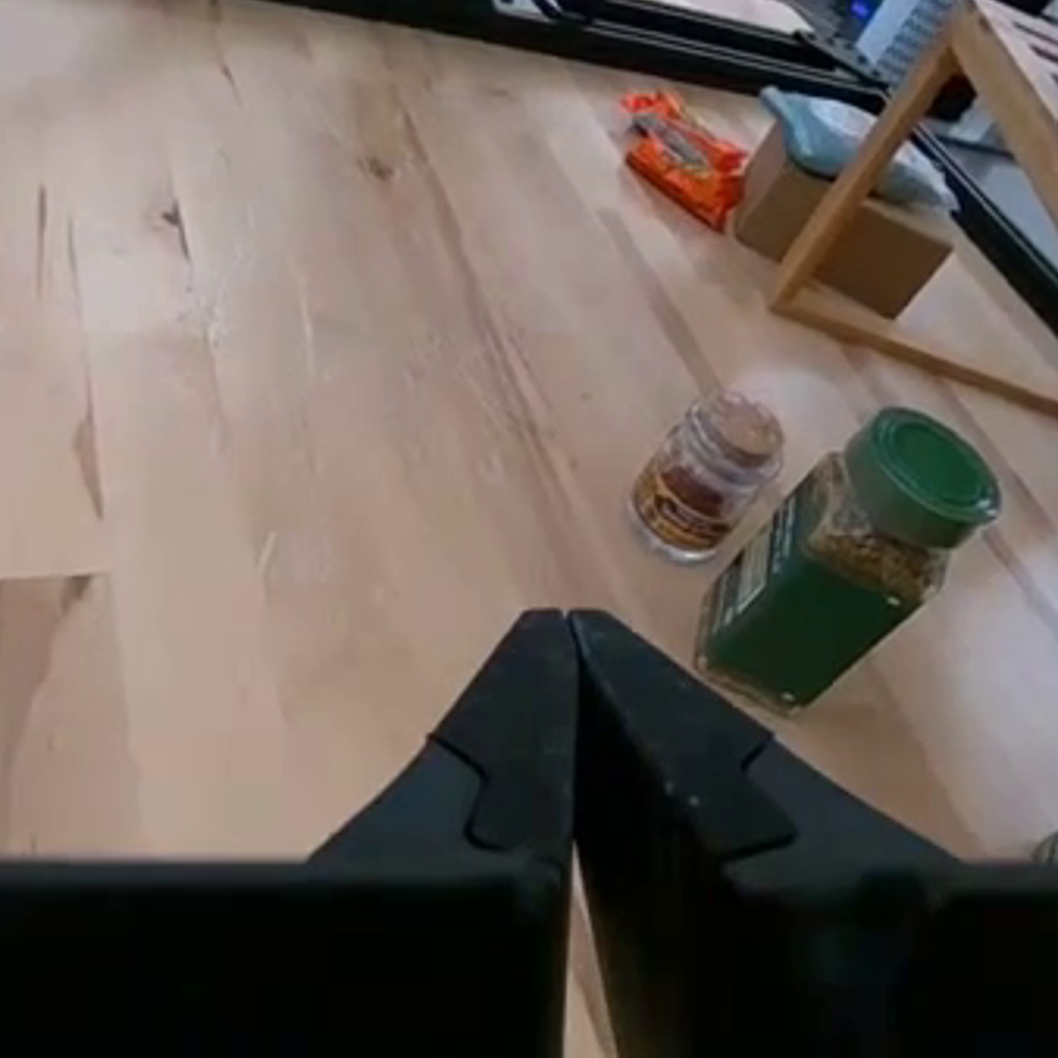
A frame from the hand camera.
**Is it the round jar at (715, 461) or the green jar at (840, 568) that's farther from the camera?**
The round jar

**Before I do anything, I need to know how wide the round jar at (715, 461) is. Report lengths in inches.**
1.5 inches

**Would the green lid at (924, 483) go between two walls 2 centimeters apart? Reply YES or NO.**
NO

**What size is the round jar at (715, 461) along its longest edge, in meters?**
0.063 meters

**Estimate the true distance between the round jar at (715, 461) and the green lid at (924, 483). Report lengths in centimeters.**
8.4 centimeters

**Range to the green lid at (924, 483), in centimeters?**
28.8 centimeters

